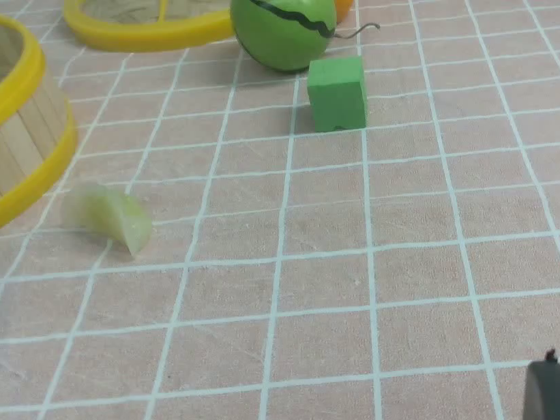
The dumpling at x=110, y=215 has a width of 2.8 centimeters.
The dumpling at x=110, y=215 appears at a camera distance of 34.0 centimeters.
